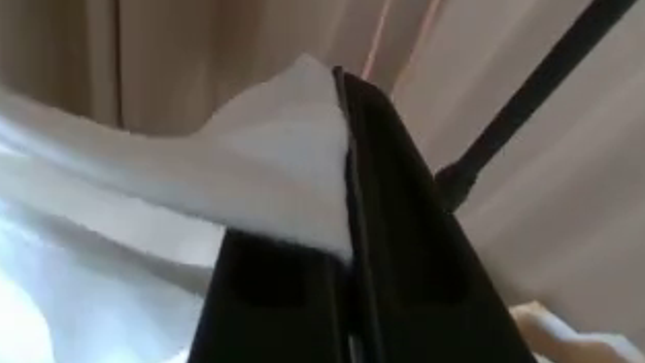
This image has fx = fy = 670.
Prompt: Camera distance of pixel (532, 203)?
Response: Roughly 1.096 m.

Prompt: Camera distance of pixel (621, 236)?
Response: Roughly 1.076 m.

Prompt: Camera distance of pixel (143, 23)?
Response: Roughly 0.908 m.

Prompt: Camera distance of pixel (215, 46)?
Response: Roughly 0.972 m.

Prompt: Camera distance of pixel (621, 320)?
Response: Roughly 1.345 m.

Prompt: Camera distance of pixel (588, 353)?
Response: Roughly 1.498 m.

